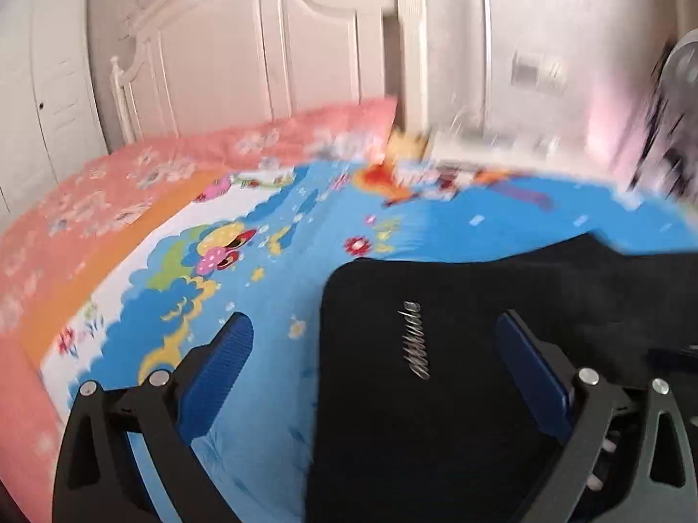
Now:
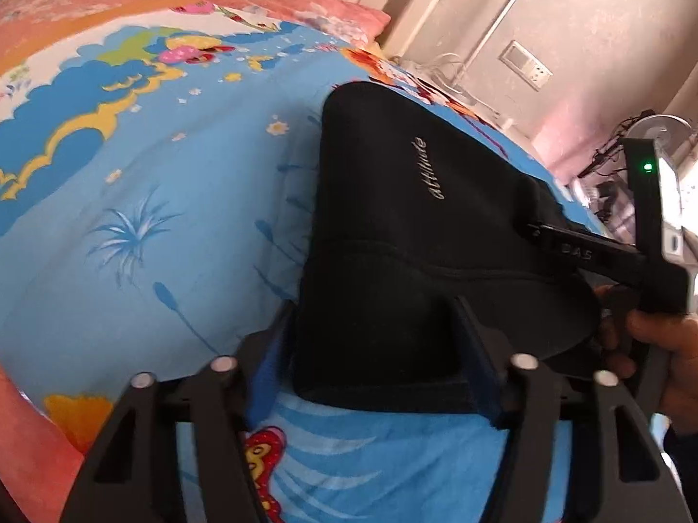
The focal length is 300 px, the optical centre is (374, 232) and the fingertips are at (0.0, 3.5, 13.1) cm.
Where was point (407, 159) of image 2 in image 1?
[391, 339]
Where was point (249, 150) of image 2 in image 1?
[279, 363]
